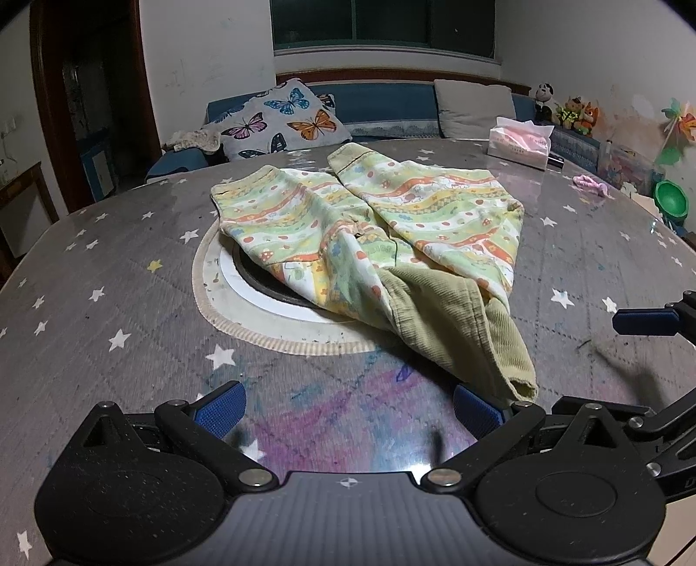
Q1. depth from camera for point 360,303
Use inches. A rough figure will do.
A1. Depth: 9 in.

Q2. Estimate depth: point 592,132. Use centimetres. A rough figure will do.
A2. Point 592,132 sits about 156 cm away.

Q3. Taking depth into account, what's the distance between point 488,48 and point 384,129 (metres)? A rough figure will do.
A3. Around 1.83 m, point to point.

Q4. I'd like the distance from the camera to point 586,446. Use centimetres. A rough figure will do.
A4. 6 cm.

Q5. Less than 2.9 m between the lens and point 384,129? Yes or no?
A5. Yes.

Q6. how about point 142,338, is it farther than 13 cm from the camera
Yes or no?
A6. Yes.

